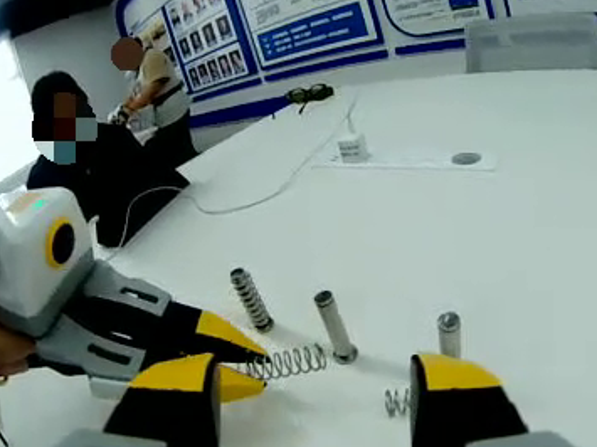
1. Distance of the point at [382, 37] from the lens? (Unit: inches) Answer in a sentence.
Seen from the camera, the point at [382, 37] lies at a depth of 80.9 in.
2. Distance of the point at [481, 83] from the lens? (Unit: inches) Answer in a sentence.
Seen from the camera, the point at [481, 83] lies at a depth of 29.0 in.
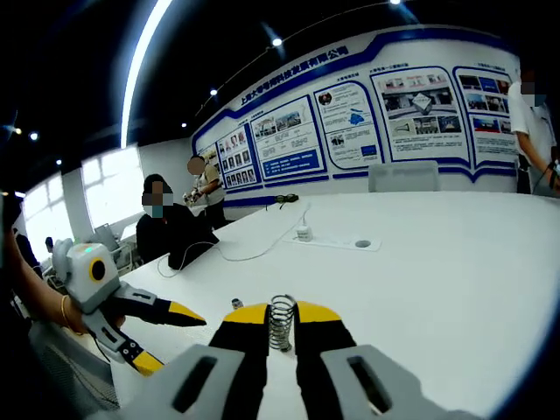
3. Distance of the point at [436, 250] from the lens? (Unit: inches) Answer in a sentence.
Seen from the camera, the point at [436, 250] lies at a depth of 11.6 in.
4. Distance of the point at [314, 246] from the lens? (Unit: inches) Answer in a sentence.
Seen from the camera, the point at [314, 246] lies at a depth of 19.1 in.
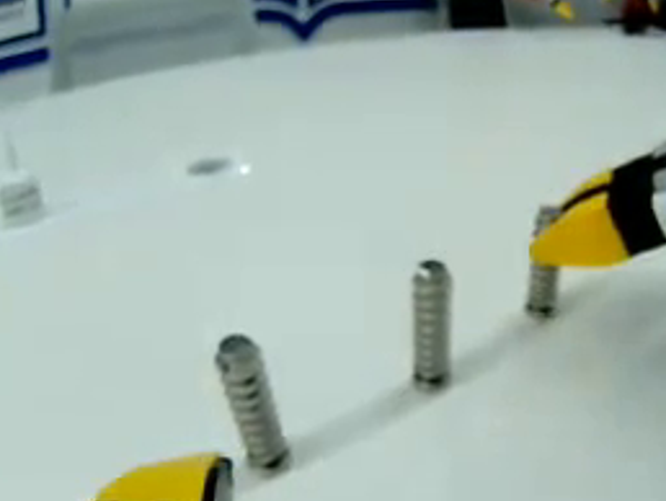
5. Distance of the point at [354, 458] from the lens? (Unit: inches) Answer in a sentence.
Seen from the camera, the point at [354, 458] lies at a depth of 7.8 in.
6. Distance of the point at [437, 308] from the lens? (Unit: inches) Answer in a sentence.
Seen from the camera, the point at [437, 308] lies at a depth of 8.2 in.
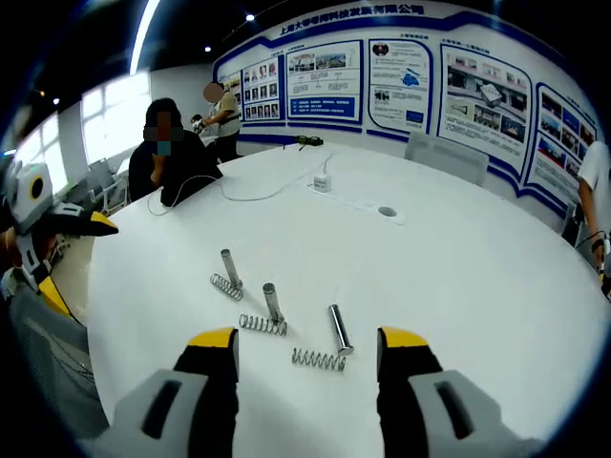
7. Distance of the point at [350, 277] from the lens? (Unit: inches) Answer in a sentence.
Seen from the camera, the point at [350, 277] lies at a depth of 10.3 in.
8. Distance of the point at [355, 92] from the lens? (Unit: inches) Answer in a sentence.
Seen from the camera, the point at [355, 92] lies at a depth of 69.8 in.
